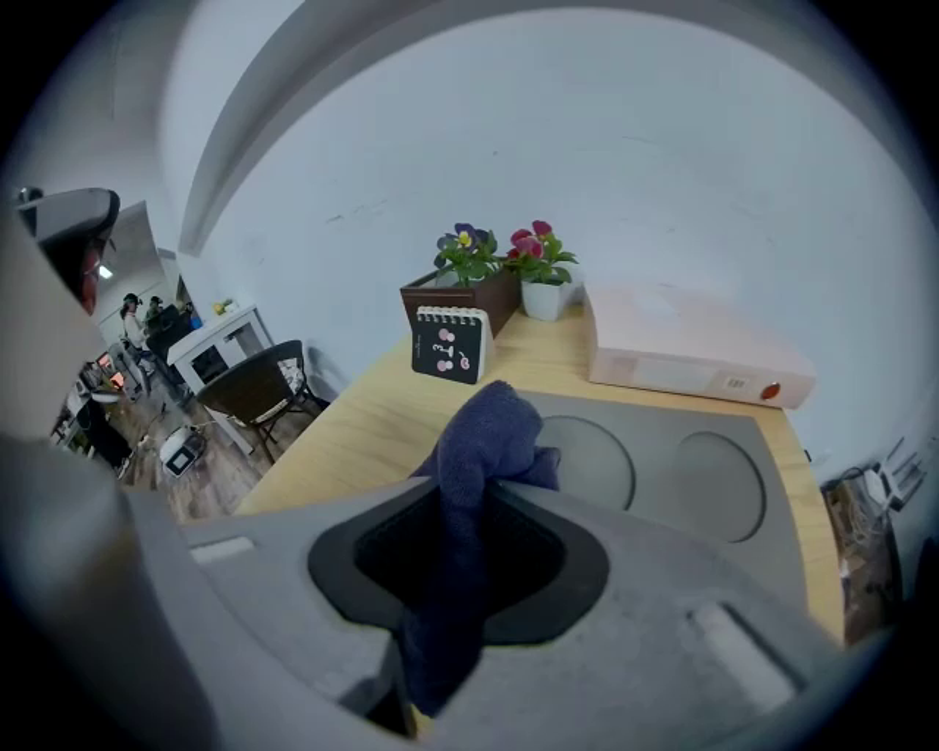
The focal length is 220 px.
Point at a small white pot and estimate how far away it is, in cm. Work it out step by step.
Location: (543, 301)
Edges: (523, 300), (566, 302)
Span in the image = sqrt((566 - 523)^2 + (302 - 300)^2) = 43 px
Actual span ≈ 7.0 cm
Depth = focal length * actual span / span in the image = 220 * 7.0 / 43 = 35.8 cm
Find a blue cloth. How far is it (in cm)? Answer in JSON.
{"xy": [487, 442], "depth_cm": 10.0}
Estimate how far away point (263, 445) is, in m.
0.768
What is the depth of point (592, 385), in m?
0.235
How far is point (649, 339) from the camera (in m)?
0.189
